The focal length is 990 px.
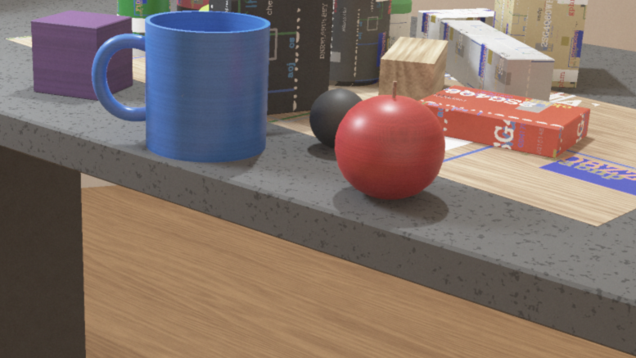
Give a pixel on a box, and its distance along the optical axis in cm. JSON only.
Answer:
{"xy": [495, 61], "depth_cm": 85.0}

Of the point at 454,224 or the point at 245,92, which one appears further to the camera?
the point at 245,92

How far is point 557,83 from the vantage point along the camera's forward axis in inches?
37.01

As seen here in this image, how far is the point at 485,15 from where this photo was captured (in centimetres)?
103.6

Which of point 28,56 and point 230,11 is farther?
point 28,56

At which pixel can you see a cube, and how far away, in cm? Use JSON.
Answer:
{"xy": [75, 52], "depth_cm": 80.5}

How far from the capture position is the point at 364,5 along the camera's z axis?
0.876m

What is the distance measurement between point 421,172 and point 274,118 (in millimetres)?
220

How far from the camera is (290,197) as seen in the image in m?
0.615

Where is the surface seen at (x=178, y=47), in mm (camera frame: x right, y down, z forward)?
(-92, -86, 649)

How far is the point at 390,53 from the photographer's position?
847mm

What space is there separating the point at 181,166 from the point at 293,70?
0.168 metres

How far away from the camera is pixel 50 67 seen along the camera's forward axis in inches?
32.14

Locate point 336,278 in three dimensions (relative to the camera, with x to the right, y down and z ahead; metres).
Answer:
(0.050, 0.276, 2.771)

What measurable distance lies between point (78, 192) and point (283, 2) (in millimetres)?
1122

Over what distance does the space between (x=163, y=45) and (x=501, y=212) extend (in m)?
0.245

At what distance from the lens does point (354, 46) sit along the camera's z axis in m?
0.885

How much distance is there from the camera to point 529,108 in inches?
30.13

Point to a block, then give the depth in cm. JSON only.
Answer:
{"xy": [413, 68], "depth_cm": 82.0}

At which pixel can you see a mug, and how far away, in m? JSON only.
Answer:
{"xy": [197, 84], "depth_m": 0.654}

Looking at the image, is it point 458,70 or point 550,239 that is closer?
point 550,239
